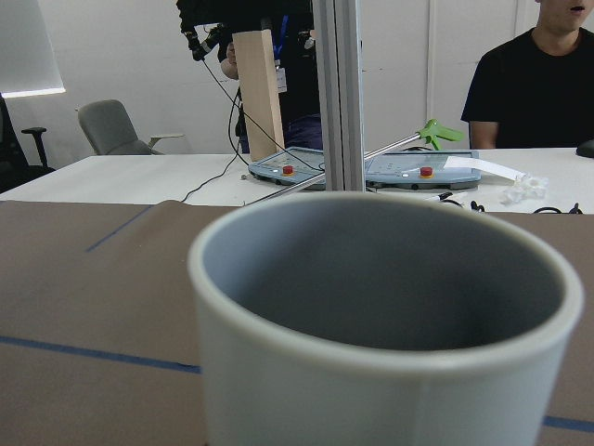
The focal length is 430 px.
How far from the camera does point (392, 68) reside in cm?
237.3

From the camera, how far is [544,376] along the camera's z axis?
3.26 inches

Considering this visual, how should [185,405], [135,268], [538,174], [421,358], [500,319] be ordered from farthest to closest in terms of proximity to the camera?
[538,174]
[135,268]
[185,405]
[500,319]
[421,358]

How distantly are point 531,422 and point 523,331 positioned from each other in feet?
0.102

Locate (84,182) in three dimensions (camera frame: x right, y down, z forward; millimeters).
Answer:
(-695, -127, 1398)

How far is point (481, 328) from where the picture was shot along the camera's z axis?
115mm

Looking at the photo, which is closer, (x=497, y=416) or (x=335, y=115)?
(x=497, y=416)

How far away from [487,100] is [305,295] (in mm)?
1476

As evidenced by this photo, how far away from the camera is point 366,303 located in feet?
0.432

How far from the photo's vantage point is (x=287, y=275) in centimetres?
12.6

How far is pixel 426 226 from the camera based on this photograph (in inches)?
4.63

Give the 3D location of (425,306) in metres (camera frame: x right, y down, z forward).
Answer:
(0.037, 0.024, 0.124)

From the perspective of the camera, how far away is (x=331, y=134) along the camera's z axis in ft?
2.172

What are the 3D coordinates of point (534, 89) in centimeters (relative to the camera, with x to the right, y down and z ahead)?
(73.9, -41.3, 134.3)

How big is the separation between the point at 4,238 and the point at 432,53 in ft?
7.116

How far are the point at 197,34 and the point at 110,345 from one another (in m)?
1.148

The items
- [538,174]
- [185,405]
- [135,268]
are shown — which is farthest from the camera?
[538,174]

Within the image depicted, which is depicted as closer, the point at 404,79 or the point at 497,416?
the point at 497,416

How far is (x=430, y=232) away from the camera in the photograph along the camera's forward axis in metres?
0.118

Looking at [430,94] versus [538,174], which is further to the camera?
[430,94]

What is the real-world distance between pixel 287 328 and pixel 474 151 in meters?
1.175

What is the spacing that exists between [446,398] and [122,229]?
0.775m

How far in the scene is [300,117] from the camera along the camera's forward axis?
62.36 inches
